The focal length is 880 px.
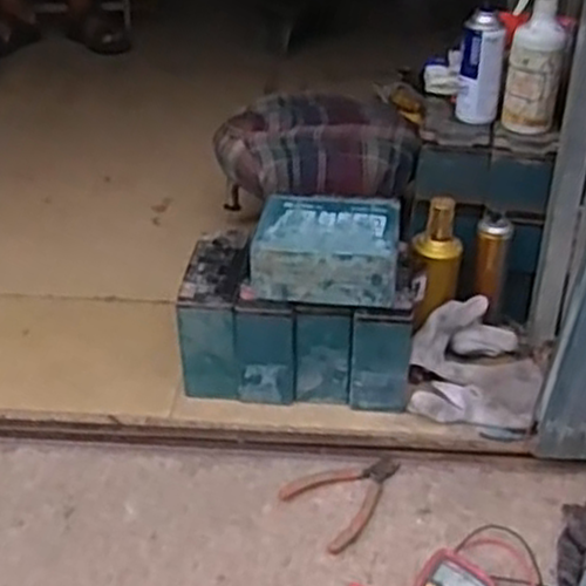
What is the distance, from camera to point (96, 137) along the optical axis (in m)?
2.038

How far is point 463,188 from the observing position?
4.103 feet

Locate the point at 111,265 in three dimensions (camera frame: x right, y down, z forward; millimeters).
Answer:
(-310, -47, 1515)

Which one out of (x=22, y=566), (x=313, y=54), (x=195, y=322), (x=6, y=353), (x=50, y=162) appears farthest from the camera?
(x=313, y=54)

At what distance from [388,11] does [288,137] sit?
4.733ft

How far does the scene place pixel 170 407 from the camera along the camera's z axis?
119.2 centimetres

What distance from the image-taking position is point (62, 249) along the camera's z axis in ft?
5.114

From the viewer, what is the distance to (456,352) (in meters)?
1.255

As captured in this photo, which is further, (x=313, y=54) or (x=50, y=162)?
(x=313, y=54)

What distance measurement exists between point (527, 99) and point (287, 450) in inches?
22.96

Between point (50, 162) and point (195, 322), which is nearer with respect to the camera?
point (195, 322)

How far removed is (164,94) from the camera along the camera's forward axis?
230.2 cm

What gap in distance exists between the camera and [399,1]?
2727mm

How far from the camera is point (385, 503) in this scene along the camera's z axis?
1.050m

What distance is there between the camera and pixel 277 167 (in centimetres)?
135.7

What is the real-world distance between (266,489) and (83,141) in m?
1.188

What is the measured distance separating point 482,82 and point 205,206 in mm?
648

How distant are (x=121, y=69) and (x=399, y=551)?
1845mm

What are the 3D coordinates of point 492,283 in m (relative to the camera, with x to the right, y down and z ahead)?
(0.289, -0.014, 1.271)

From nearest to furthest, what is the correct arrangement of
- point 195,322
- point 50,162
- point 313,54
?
point 195,322 < point 50,162 < point 313,54

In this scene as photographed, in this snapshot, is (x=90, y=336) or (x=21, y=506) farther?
(x=90, y=336)

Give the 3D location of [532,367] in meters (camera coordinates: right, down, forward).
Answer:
(0.334, 0.104, 1.220)

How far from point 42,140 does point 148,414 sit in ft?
3.435
